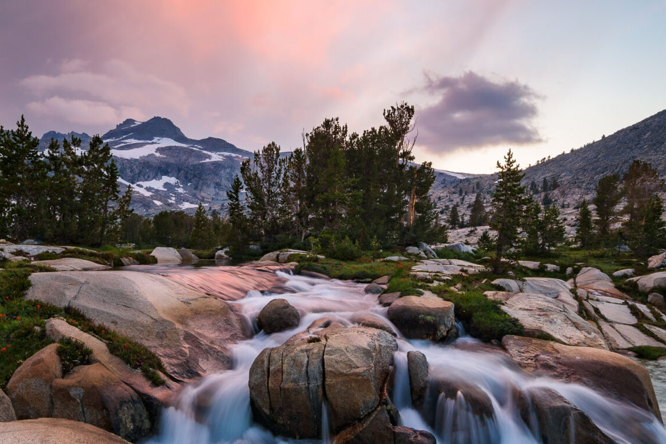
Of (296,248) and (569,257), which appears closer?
(296,248)

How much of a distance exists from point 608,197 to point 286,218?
144 feet

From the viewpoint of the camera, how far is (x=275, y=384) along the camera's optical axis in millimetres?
9404

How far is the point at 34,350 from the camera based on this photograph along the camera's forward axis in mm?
10053

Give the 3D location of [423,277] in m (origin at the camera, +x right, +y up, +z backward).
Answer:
(5.22, -3.55, -23.16)

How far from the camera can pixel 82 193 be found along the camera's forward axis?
42.4 meters

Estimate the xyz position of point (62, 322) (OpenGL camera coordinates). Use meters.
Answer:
(-7.92, -3.02, -11.01)

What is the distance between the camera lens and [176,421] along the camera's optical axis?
9.22 metres

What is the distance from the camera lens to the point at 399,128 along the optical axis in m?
49.0

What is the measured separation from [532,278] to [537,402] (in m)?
19.4

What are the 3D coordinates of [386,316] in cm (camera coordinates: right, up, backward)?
(214, -401, -1568)

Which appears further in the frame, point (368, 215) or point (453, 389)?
point (368, 215)

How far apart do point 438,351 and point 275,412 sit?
6.31 metres

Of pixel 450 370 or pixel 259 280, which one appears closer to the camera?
pixel 450 370

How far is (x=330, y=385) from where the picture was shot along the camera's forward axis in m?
8.97

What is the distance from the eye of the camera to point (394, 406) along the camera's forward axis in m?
9.41

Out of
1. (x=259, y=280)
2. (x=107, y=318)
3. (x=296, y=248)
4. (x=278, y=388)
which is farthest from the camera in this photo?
(x=296, y=248)

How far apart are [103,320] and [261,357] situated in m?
5.85

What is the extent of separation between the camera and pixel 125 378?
953cm

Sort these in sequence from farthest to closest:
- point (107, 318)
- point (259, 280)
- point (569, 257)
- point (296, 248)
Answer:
point (569, 257) → point (296, 248) → point (259, 280) → point (107, 318)

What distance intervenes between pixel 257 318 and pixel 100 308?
549 centimetres

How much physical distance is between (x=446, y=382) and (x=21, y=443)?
903 centimetres

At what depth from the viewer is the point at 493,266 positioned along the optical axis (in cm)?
3115
